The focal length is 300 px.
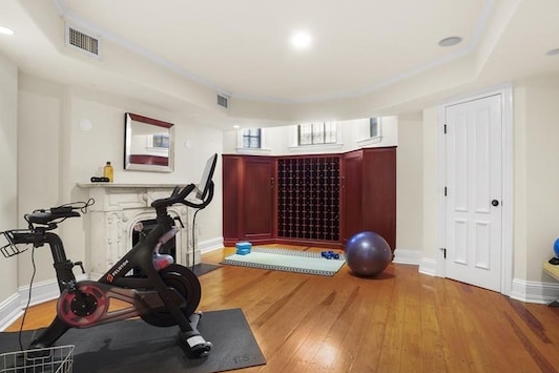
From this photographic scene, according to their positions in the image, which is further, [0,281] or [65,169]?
[65,169]

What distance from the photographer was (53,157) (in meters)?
3.21

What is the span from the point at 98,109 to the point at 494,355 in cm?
447

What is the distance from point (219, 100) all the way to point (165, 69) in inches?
41.2

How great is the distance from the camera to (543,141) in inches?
118

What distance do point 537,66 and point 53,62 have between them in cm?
450

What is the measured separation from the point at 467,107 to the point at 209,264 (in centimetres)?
410

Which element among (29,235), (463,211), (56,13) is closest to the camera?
(29,235)

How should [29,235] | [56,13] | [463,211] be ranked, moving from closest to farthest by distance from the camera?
[29,235] → [56,13] → [463,211]

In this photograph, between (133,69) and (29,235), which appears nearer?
(29,235)

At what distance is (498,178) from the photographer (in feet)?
10.7

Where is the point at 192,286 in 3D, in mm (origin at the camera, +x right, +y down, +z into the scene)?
(-684, 788, 2353)

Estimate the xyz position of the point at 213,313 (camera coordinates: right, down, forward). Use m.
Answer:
(-0.62, 1.19, 2.80)

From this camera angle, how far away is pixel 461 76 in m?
3.20

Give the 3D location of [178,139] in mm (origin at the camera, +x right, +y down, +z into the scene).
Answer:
(-1616, -758, 4725)

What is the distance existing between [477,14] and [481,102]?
1.25 meters

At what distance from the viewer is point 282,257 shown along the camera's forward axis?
4.88 metres

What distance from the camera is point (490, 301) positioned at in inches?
120

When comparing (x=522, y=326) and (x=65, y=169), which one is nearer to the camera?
(x=522, y=326)

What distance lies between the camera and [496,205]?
3.26m

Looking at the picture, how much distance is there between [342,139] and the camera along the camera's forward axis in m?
5.81

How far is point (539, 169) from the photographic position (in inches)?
118

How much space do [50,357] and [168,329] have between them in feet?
2.60
